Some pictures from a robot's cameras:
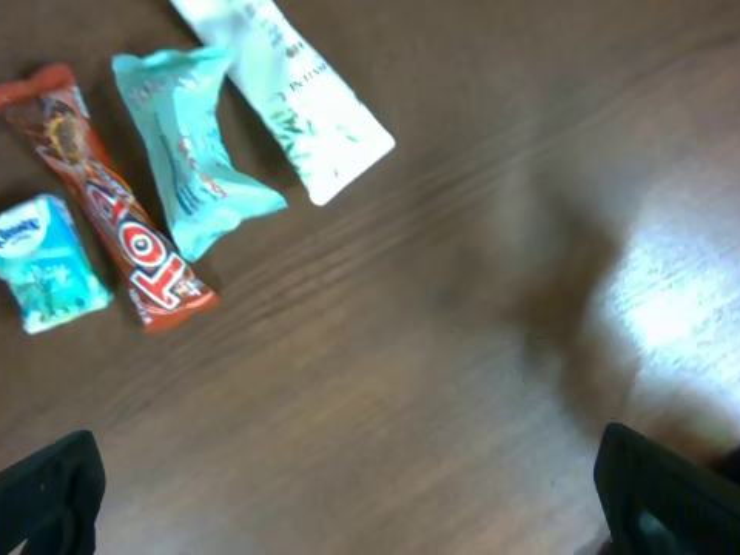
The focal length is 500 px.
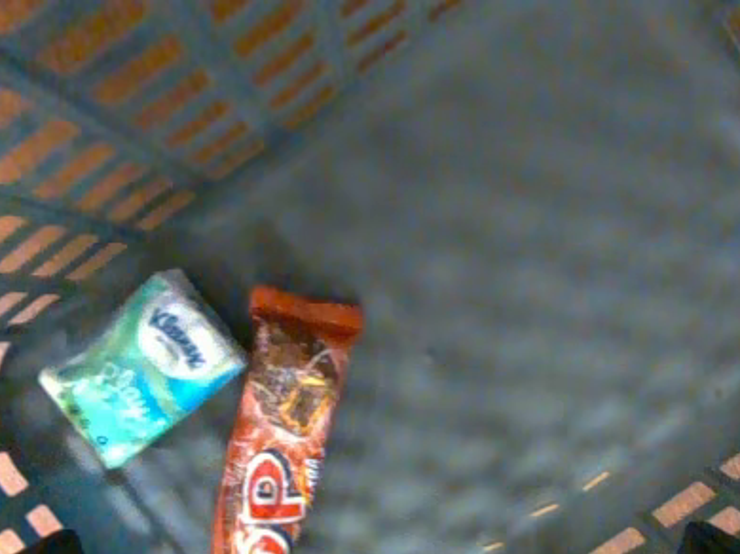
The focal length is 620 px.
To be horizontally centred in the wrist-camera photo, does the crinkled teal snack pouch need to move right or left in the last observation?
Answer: Right
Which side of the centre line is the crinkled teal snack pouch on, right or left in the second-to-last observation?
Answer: Left
